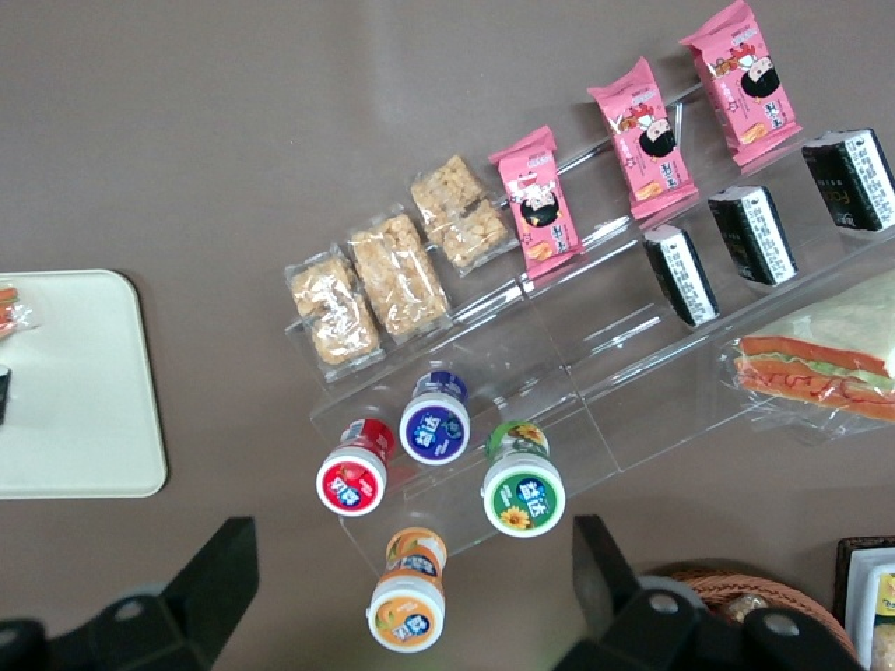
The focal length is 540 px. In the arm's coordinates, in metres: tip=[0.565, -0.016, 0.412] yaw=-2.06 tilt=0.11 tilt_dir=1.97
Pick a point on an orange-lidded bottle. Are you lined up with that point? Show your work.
Orange-lidded bottle: pixel (409, 594)
Where the gripper would land: (473, 302)
Offset right in the image: about -0.040 m
Offset up in the image: about -0.174 m
Image right, in the arm's axes = (cos(yaw), sin(yaw)) = (cos(-2.06), sin(-2.06)) = (-0.470, -0.883)
Image up, in the arm's axes = (-sin(yaw), cos(yaw)) = (0.883, -0.470)
Move = offset right * image right + offset up * image up = -0.040 * (-0.470, -0.883) + (-0.174) * (0.883, -0.470) = (-0.135, 0.117) m
New position = tip + move = (0.565, -0.016) + (-0.135, 0.117) = (0.430, 0.101) m
Distance to move = sqrt((-0.135)^2 + 0.117^2) = 0.179 m
Lined up (within 0.02 m)? 0.179 >= 0.02, so no
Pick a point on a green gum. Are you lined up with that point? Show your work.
Green gum: pixel (522, 484)
Where the gripper would land: (473, 302)
Offset right in the image: about 0.039 m
Offset up in the image: about -0.088 m
Image right, in the arm's axes = (cos(yaw), sin(yaw)) = (cos(-2.06), sin(-2.06)) = (-0.470, -0.883)
Image up, in the arm's axes = (-sin(yaw), cos(yaw)) = (0.883, -0.470)
Move = offset right * image right + offset up * image up = 0.039 * (-0.470, -0.883) + (-0.088) * (0.883, -0.470) = (-0.096, 0.007) m
New position = tip + move = (0.565, -0.016) + (-0.096, 0.007) = (0.469, -0.009) m
Distance to move = sqrt((-0.096)^2 + 0.007^2) = 0.096 m
Lined up (within 0.02 m)? 0.096 >= 0.02, so no
